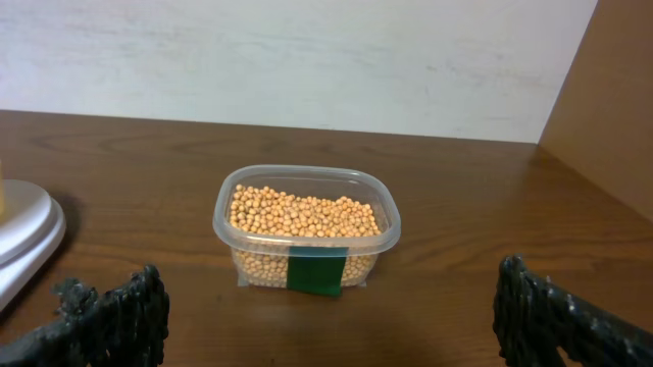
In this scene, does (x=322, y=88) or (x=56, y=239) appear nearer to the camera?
(x=56, y=239)

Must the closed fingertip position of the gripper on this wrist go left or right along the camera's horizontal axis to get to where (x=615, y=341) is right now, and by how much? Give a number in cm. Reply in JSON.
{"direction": "right", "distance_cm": 5.0}

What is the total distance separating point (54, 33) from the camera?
49.7cm

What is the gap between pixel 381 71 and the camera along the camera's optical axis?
22.90 inches

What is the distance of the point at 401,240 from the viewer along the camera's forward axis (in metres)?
0.377

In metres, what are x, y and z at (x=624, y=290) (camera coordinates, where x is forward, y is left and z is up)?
(0.348, -0.320, -0.115)

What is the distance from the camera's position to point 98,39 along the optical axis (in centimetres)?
50.7

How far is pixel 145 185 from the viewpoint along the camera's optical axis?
0.417m

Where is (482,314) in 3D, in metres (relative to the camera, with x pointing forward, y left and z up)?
(0.300, -0.145, -0.121)

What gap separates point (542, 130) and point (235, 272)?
0.678 m

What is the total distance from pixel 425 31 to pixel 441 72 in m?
0.081

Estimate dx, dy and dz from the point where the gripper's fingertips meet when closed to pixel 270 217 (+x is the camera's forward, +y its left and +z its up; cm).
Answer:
(20.1, 4.7, 0.3)

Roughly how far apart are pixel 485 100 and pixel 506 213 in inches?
10.82

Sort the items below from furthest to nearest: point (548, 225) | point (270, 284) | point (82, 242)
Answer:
1. point (548, 225)
2. point (82, 242)
3. point (270, 284)

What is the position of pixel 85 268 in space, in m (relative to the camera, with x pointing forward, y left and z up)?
(0.297, 0.216, -0.079)

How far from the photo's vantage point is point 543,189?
0.525 meters

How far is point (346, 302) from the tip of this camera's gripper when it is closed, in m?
0.216

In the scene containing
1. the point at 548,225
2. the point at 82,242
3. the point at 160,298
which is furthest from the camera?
the point at 548,225

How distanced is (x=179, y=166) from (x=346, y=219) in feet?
0.890

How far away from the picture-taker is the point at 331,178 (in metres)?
0.349

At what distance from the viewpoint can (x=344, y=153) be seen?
553mm

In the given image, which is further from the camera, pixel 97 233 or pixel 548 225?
pixel 548 225

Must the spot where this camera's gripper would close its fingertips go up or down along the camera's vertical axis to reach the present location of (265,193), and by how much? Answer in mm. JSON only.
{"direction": "up", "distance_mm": 24}

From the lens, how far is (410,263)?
1.140 feet

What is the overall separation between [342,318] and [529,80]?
0.591 m

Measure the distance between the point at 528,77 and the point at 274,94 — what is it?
0.473 metres

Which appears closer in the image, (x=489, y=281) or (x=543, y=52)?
(x=489, y=281)
